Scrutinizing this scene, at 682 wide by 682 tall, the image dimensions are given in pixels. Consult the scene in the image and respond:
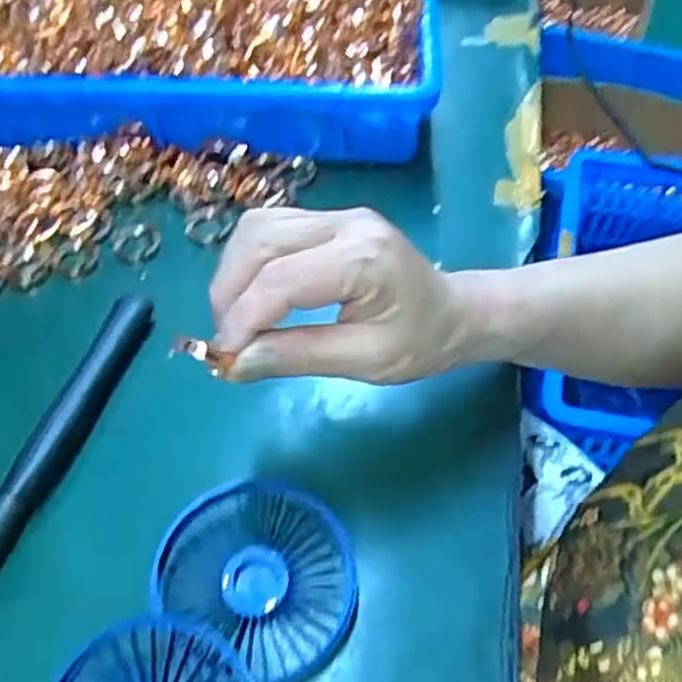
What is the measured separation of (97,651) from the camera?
0.957 ft

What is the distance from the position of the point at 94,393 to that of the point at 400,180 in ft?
0.81

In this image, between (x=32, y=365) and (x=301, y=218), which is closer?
(x=301, y=218)

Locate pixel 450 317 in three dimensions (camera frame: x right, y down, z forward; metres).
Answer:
(0.046, -0.010, 0.308)

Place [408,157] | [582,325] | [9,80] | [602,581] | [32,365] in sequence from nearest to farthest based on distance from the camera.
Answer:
[602,581]
[582,325]
[32,365]
[9,80]
[408,157]

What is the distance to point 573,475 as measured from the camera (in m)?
0.56

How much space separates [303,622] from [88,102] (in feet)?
1.12

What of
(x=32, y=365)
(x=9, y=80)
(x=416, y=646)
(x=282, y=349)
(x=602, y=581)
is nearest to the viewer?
(x=602, y=581)

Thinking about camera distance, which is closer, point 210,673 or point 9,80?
point 210,673

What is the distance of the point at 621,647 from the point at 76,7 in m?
0.46

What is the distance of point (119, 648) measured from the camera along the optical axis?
0.964ft

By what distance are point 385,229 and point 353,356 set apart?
0.168ft

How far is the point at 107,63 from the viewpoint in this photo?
0.46 metres

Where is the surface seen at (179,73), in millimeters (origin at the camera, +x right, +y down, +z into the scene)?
(-99, -164, 455)

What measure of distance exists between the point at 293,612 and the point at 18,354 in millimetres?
217

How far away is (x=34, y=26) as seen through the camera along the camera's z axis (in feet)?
1.49

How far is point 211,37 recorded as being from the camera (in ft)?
1.50

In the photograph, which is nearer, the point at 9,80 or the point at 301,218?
the point at 301,218

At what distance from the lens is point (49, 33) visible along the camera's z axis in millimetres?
454

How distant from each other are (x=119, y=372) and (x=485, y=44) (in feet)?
1.35

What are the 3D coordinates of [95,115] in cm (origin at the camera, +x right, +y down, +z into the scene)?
(-15.9, -14.5, 47.6)

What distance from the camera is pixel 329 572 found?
334 mm

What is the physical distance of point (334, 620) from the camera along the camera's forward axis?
31.9 cm
